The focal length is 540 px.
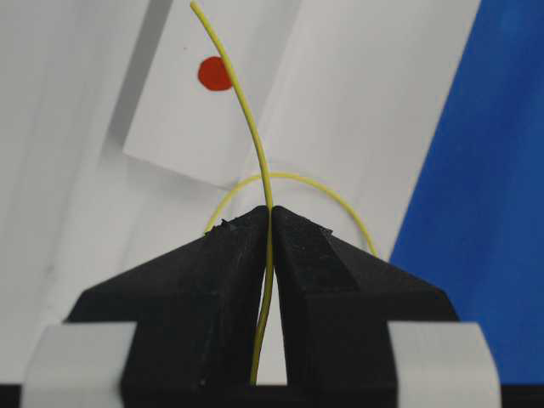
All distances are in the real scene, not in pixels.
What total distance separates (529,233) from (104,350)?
288 millimetres

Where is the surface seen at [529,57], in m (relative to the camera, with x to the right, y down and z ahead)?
(0.147, -0.079, 0.296)

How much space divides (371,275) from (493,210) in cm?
23.6

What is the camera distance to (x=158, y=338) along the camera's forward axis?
6.9 centimetres

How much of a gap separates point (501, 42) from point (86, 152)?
0.227 m

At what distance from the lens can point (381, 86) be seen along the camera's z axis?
282mm

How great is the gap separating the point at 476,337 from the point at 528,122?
10.44 inches

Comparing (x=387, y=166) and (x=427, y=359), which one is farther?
(x=387, y=166)

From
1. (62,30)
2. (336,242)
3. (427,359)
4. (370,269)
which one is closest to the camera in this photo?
(427,359)

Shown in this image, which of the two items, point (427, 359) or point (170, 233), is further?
point (170, 233)

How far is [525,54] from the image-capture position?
0.969 feet

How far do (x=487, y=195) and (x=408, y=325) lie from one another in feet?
0.820

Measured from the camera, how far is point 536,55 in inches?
11.65

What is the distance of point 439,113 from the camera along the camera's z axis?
290 millimetres

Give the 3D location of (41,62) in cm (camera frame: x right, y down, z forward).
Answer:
(-10.5, -6.5, 25.5)

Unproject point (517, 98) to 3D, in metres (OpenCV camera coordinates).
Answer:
(0.140, -0.056, 0.297)

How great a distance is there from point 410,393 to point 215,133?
20.4cm

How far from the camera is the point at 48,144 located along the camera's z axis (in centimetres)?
25.7

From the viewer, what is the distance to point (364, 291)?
0.080 meters

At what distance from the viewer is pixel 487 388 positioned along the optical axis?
2.53 inches

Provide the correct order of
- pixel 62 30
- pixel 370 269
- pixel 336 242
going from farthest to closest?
pixel 62 30 → pixel 336 242 → pixel 370 269

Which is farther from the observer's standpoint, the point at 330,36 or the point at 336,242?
the point at 330,36

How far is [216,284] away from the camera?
82mm
